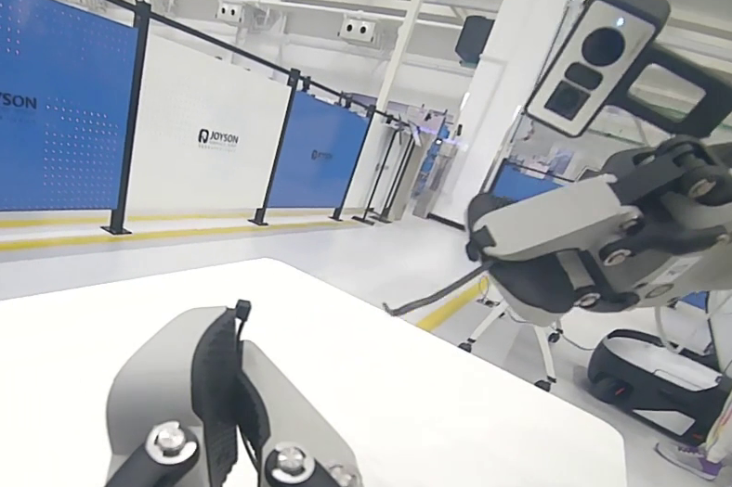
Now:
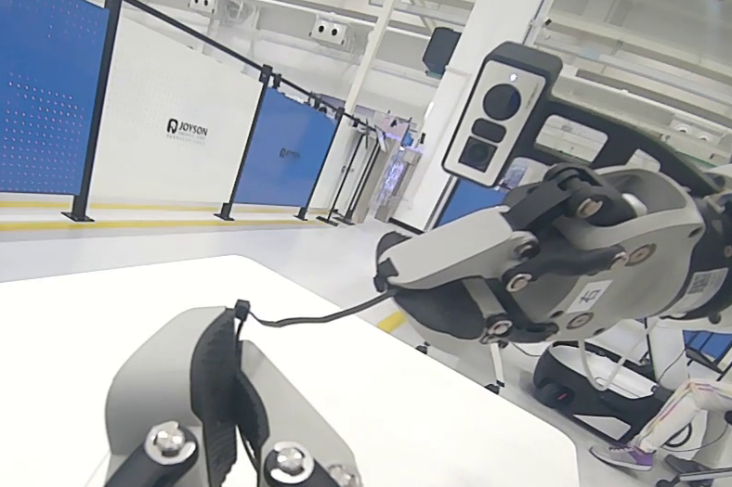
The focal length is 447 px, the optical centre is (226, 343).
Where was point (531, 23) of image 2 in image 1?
[568, 4]
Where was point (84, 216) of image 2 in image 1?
[121, 229]
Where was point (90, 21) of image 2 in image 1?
[120, 41]
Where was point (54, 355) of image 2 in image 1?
[88, 363]
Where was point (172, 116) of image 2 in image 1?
[203, 126]
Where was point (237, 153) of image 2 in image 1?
[268, 158]
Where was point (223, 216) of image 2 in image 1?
[257, 221]
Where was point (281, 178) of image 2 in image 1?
[314, 180]
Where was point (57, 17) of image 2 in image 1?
[88, 39]
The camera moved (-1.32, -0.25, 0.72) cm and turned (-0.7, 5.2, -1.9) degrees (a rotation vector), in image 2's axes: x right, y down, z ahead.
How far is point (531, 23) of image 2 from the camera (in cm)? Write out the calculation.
In image 1: (568, 4)
Lens distortion: too large to triangulate
Depth ≈ 255.4 cm
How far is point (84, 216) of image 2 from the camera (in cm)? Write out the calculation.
In image 1: (121, 229)
Lens distortion: small
Corrected for the turn = (121, 229) rotated by (0.7, -5.2, 1.9) degrees = (81, 216)
Shift in x = 81 − 84 = -3 px, too small to triangulate
Depth ≈ 250.8 cm
